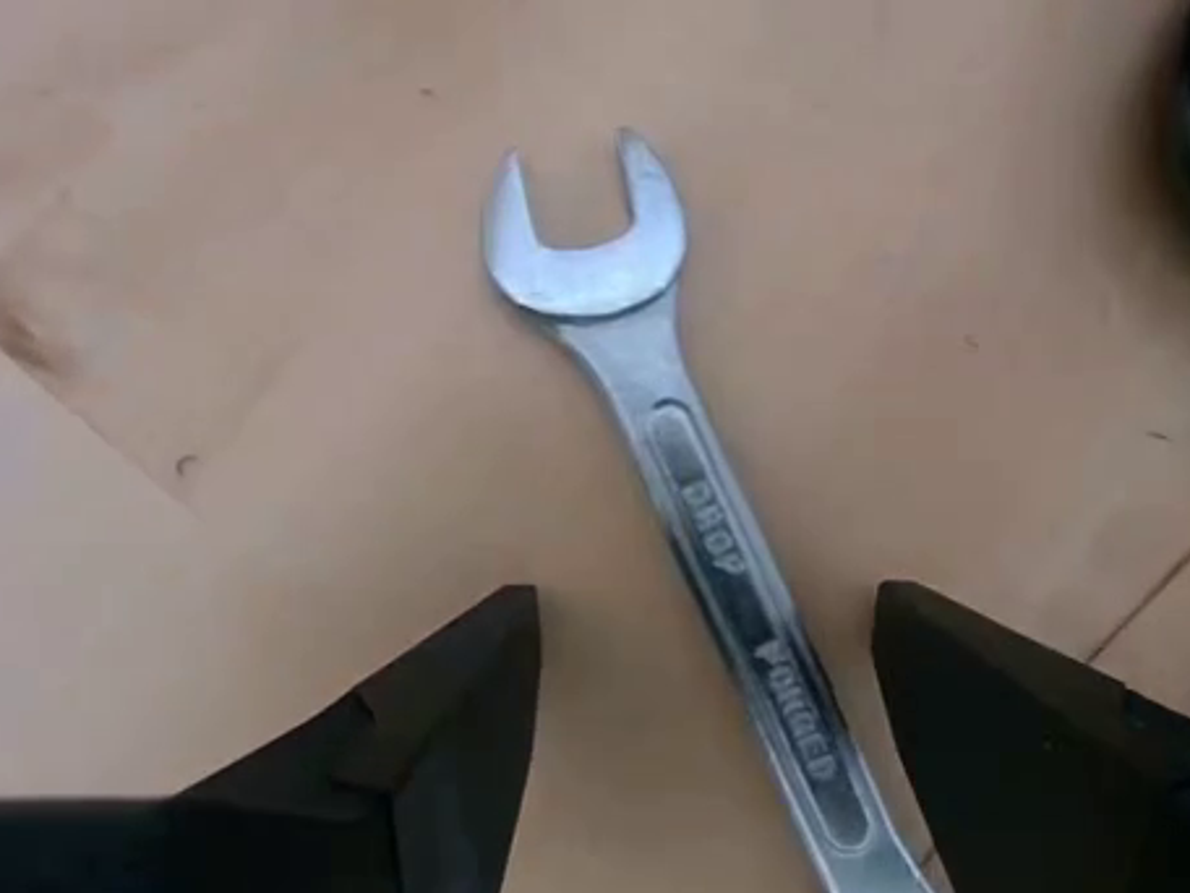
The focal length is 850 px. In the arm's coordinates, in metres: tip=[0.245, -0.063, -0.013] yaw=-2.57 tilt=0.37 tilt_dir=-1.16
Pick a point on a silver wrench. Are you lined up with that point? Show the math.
Silver wrench: at (674, 497)
Going straight down, the gripper lands at: (708, 625)
Gap right in the image: about -0.004 m
Gap up in the image: about 0.017 m
Image right, in the arm's axes = (cos(yaw), sin(yaw)) = (cos(-2.57), sin(-2.57)) = (-0.841, -0.541)
Image up, in the arm's axes = (-sin(yaw), cos(yaw)) = (0.541, -0.841)
Move = gap right * image right + gap up * image up = -0.004 * (-0.841, -0.541) + 0.017 * (0.541, -0.841) = (0.013, -0.012) m
New position = tip + move = (0.245, -0.063) + (0.013, -0.012) = (0.258, -0.075) m
Distance to move = sqrt(0.013^2 + (-0.012)^2) = 0.018 m
Lined up (within 0.02 m)? 0.018 < 0.02, so yes
